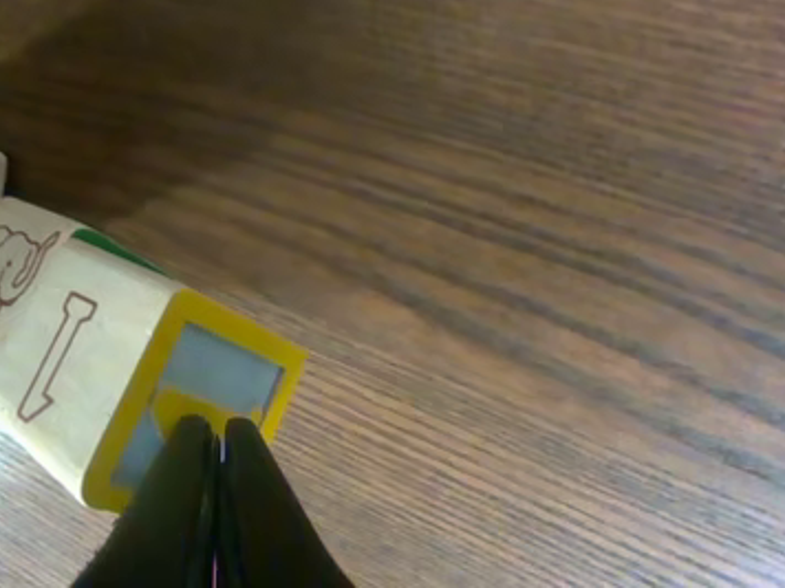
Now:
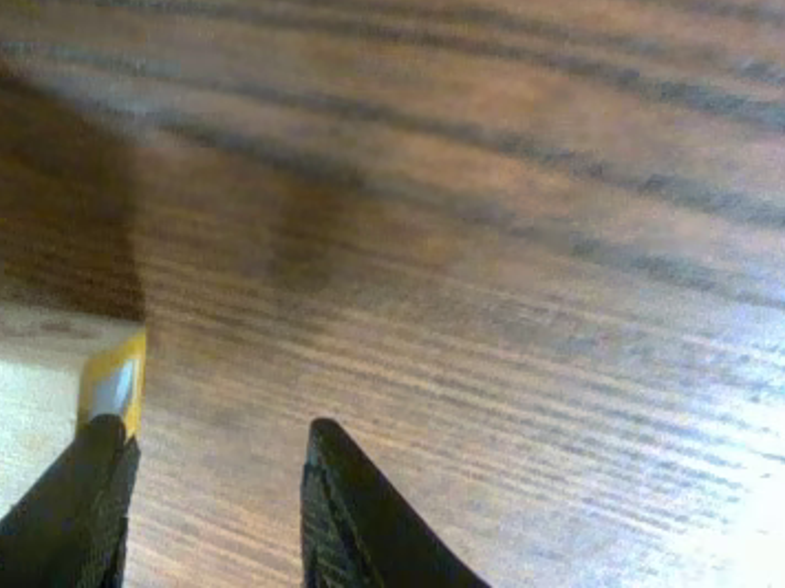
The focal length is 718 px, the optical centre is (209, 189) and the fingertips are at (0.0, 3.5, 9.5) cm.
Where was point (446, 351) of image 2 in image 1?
[557, 487]
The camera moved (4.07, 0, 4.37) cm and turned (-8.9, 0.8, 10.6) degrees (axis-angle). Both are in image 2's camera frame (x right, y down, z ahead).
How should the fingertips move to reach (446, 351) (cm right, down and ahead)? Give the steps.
In image 1: (557, 487)
Lens distortion: small
With the camera's turn undone = (557, 487) rotated by (8.9, -0.8, -10.6) degrees = (567, 299)
Shift in x = 567 - 446 = 121 px
Pixels from centre = 567 - 209 = 358 px
Depth = (focal length * move right - pixels from centre * move ahead) / shift = (718 * 4.07 - 358 * 4.37) / 121 = (2922.26 - 1564.46) / 121 = 1357.8 / 121 = 11.2 cm
Right of the camera = (x - centre x) * depth / focal length = (446 - 209) * 11.2 / 718 = 3.7 cm
Down from the camera = (y - centre y) * depth / focal length = (351 - 189) * 11.2 / 718 = 2.5 cm
From the fingertips = (right, down, depth) - fingertips = (3.7, 2.5, 11.2) - (0.0, 3.5, 9.5) = (3.7, -1.0, 1.7) cm
Between the fingers? no
